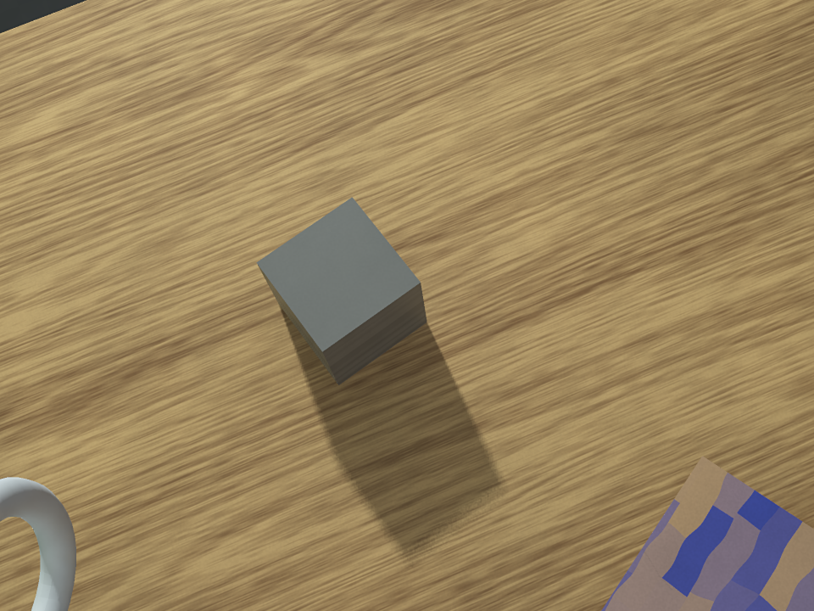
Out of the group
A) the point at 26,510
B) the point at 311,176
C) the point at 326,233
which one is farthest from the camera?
the point at 311,176

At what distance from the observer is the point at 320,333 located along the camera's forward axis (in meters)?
0.309

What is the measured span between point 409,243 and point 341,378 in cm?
5.4

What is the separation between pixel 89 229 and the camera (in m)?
0.367

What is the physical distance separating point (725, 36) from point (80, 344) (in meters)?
0.253

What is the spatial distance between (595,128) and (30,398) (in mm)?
215

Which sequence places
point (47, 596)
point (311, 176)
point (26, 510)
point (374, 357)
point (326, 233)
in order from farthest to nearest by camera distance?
1. point (311, 176)
2. point (374, 357)
3. point (326, 233)
4. point (47, 596)
5. point (26, 510)

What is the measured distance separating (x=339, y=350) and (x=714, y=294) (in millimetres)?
126

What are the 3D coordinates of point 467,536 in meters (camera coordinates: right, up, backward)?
(0.019, -0.071, -0.321)

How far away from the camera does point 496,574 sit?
1.037ft

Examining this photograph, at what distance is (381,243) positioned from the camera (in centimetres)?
31.7

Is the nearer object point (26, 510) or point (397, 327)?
point (26, 510)

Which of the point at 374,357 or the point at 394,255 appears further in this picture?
the point at 374,357

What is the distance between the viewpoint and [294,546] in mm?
323

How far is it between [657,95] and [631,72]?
0.043 feet

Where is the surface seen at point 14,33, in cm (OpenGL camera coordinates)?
(-15.1, 10.4, -39.9)

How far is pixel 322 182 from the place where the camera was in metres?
0.367

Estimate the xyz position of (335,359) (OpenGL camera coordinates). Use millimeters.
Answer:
(-22, -17, -319)

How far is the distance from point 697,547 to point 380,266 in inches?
5.05

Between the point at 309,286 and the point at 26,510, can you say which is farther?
the point at 309,286

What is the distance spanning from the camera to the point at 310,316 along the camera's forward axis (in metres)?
0.311

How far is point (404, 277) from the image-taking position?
313 mm

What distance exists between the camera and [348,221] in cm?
32.1
